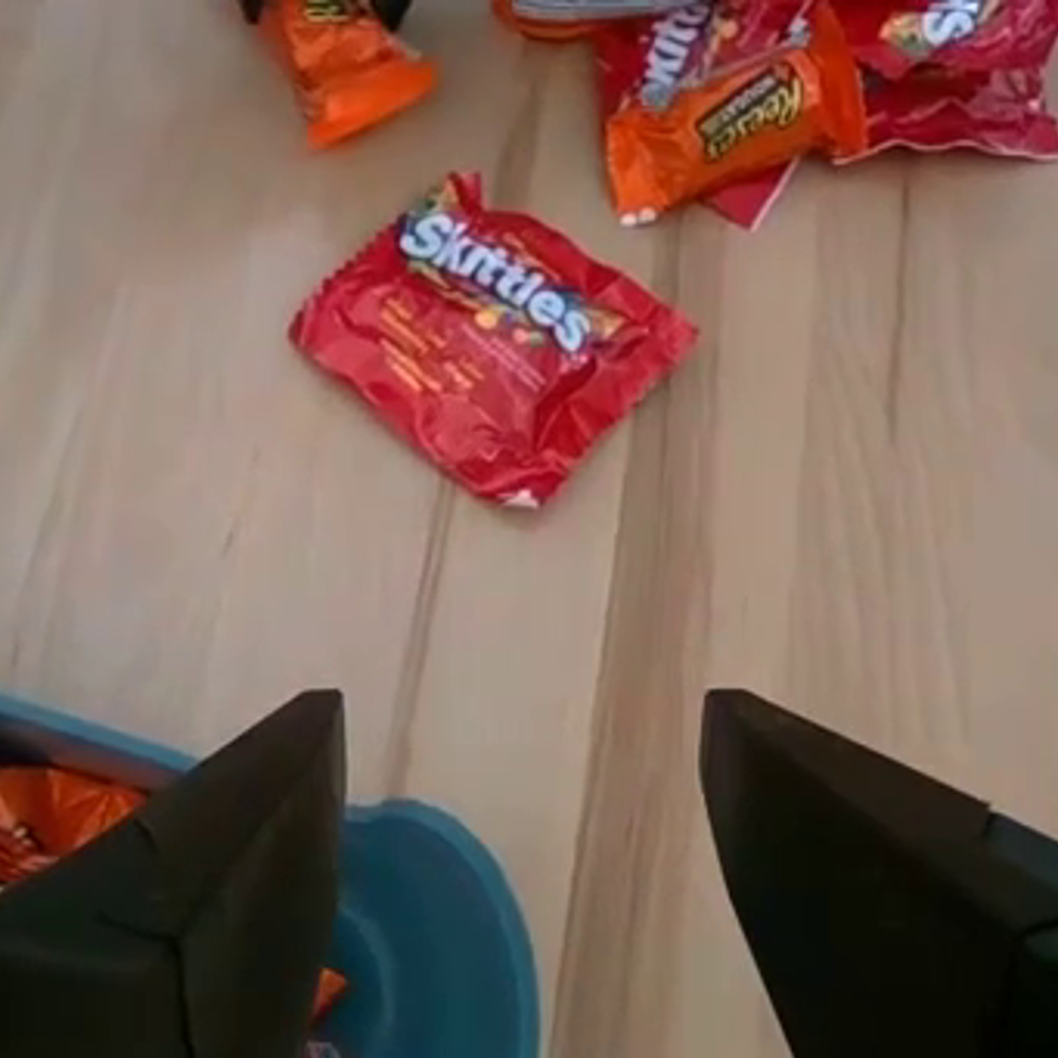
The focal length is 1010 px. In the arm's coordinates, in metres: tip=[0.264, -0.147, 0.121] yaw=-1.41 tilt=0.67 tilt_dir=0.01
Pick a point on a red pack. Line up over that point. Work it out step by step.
Red pack: pixel (497, 339)
Going straight down, the gripper lands at: (417, 824)
Offset right in the picture ≈ 0.019 m
Offset up in the picture ≈ 0.121 m
Picture right, in the arm's axes = (cos(yaw), sin(yaw)) = (cos(-1.41), sin(-1.41)) = (0.160, -0.987)
Picture up, in the arm's axes = (-sin(yaw), cos(yaw)) = (0.987, 0.160)
Move = offset right × picture right + offset up × picture up = 0.019 × (0.160, -0.987) + 0.121 × (0.987, 0.160) = (0.122, 0.001) m
Target = tip + move = (0.264, -0.147) + (0.122, 0.001) = (0.386, -0.146) m
Distance to move = √(0.122² + 0.001²) = 0.122 m
Lined up before moving (within 0.02 m)? 0.122 ≥ 0.02, so no
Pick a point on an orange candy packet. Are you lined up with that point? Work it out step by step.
Orange candy packet: pixel (358, 72)
Going straight down, the gripper lands at: (417, 824)
Offset right in the picture ≈ -0.020 m
Offset up in the picture ≈ 0.204 m
Picture right, in the arm's axes = (cos(yaw), sin(yaw)) = (cos(-1.41), sin(-1.41)) = (0.160, -0.987)
Picture up, in the arm's axes = (-sin(yaw), cos(yaw)) = (0.987, 0.160)
Move = offset right × picture right + offset up × picture up = -0.020 × (0.160, -0.987) + 0.204 × (0.987, 0.160) = (0.198, 0.052) m
Target = tip + move = (0.264, -0.147) + (0.198, 0.052) = (0.462, -0.095) m
Distance to move = √(0.198² + 0.052²) = 0.205 m
Lined up (within 0.02 m)? 0.205 ≥ 0.02, so no
